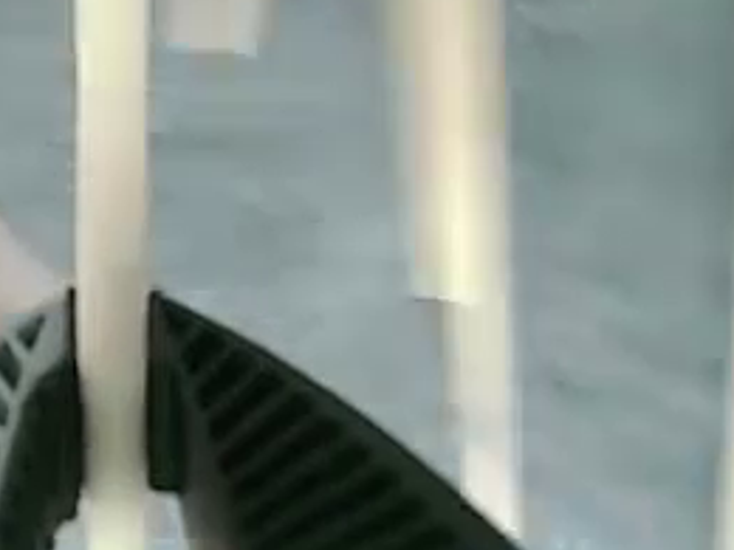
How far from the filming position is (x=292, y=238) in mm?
258

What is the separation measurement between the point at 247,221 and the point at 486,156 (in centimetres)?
5.0

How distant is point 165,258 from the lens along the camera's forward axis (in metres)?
0.27

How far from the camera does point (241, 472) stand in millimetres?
105

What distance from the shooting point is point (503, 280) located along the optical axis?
0.840 ft

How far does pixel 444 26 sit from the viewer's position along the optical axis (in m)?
0.24

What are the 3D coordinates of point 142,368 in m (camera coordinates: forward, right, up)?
(0.124, -0.022, -0.009)

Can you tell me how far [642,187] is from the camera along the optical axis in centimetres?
24.5

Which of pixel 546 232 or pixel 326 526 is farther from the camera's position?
pixel 546 232

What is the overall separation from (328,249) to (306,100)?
31 millimetres

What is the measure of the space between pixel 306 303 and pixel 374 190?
0.03m

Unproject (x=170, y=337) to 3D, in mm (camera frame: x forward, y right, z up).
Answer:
(124, -19, -6)

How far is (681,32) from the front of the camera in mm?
233

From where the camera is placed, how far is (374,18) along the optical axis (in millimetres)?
239

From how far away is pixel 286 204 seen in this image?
0.837ft

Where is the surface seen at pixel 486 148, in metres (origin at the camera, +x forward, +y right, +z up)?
(0.245, 0.023, 0.024)

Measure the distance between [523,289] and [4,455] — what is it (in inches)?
6.51

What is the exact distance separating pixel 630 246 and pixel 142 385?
14.6 centimetres

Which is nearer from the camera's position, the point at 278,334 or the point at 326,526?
the point at 326,526

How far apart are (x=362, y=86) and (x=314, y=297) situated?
0.150 ft
